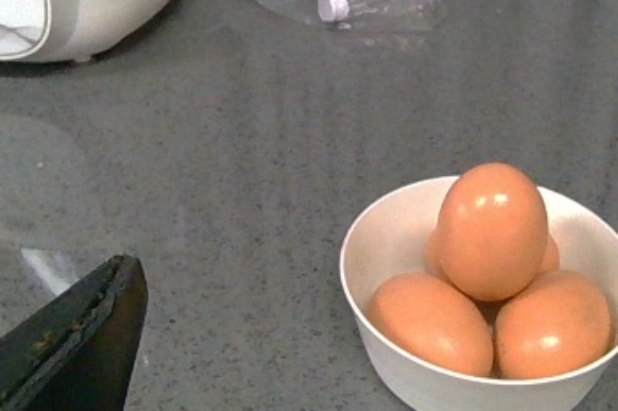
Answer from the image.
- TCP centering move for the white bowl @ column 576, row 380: Right: 6.5 centimetres and down: 12.6 centimetres.
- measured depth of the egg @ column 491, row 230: 26.0 centimetres.
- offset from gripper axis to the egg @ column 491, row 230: Right: 4.0 centimetres and down: 9.4 centimetres.
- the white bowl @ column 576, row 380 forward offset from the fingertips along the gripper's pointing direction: 8.8 centimetres.
